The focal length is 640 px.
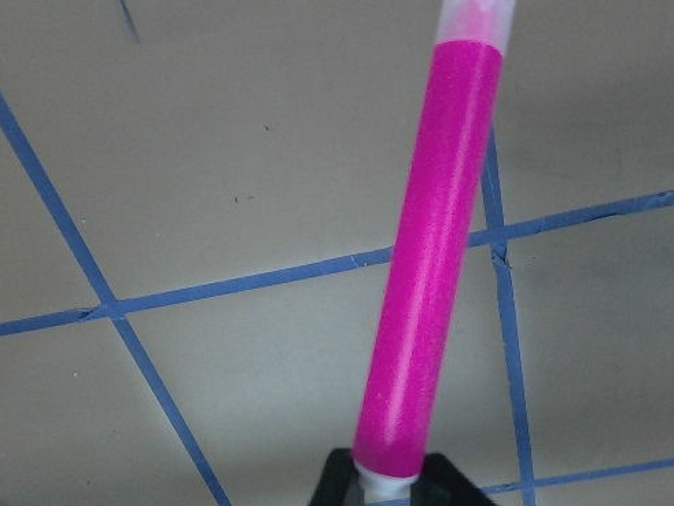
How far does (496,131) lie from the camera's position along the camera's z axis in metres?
0.333

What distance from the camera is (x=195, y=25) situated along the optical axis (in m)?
0.305

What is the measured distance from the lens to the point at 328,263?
0.382 meters

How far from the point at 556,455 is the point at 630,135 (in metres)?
0.260

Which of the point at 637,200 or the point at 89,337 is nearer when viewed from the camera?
the point at 637,200

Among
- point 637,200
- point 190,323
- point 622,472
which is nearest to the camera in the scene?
point 637,200

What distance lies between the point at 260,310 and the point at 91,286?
10.4cm

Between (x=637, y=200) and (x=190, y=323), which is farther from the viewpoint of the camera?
(x=190, y=323)

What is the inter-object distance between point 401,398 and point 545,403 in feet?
1.138

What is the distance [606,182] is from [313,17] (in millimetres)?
181

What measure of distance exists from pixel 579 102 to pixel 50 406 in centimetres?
39.7

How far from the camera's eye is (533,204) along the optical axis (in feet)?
1.174

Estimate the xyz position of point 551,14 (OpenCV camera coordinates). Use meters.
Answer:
(0.101, -0.112, 0.300)

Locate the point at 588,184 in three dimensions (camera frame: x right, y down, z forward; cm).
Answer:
(13.8, -3.7, 35.1)

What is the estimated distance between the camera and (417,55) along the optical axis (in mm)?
312

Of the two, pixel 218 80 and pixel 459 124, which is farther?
pixel 218 80

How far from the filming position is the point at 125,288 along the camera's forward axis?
1.291 ft

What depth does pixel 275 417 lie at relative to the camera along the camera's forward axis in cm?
45.8

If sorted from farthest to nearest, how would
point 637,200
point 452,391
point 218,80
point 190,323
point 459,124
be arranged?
point 452,391 > point 190,323 > point 637,200 > point 218,80 > point 459,124

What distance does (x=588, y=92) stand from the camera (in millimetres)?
322

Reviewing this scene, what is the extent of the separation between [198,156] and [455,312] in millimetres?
183

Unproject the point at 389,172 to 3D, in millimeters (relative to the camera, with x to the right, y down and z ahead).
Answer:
(28, -44, 347)

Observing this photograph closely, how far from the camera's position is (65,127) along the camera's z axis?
33.4 cm
